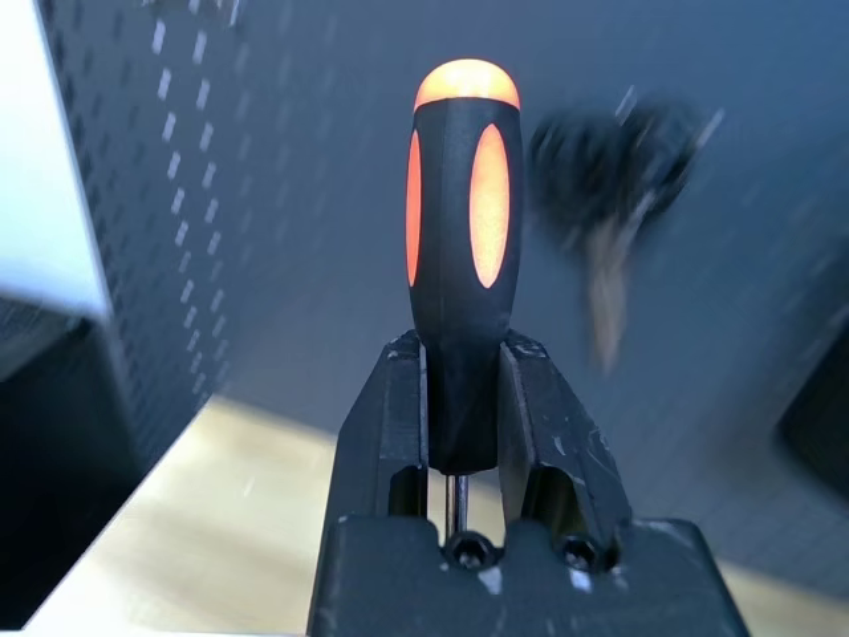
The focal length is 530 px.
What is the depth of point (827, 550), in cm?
36.8
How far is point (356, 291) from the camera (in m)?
0.34
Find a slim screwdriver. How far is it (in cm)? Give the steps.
Pixel: (457, 254)
Edge pixels: (411, 297), (512, 297)
Apparent size = 512 - 411 = 101 px
True size: about 2.2 cm
Distance = focal length * true size / apparent size = 530 * 2.2 / 101 = 11.5 cm
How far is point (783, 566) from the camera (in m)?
0.39
